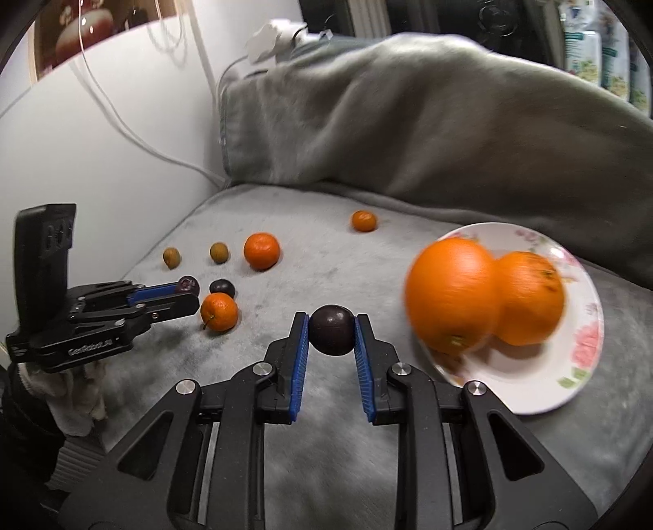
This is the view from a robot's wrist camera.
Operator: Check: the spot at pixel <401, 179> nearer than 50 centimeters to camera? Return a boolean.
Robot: True
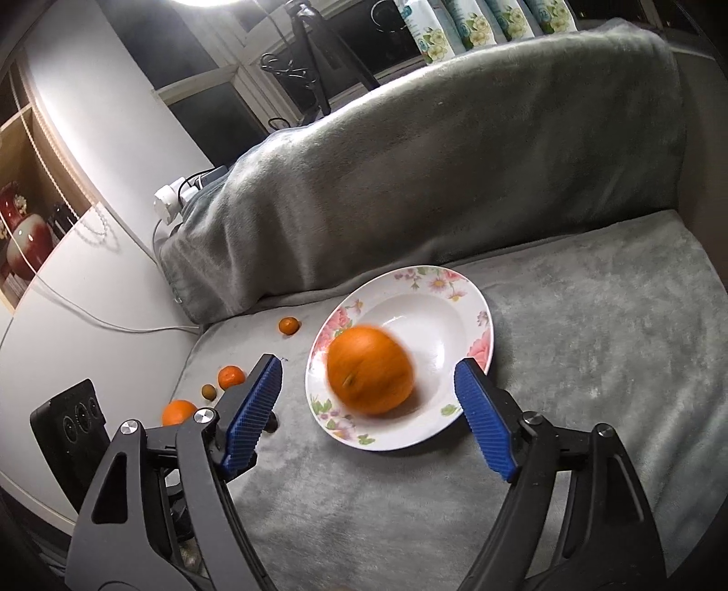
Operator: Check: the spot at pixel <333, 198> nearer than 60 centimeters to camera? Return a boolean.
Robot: True
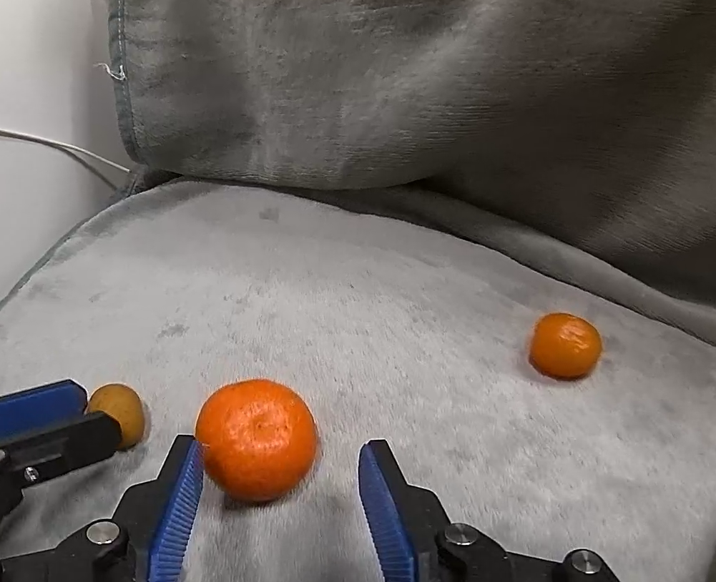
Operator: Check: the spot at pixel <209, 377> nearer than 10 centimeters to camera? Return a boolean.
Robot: False
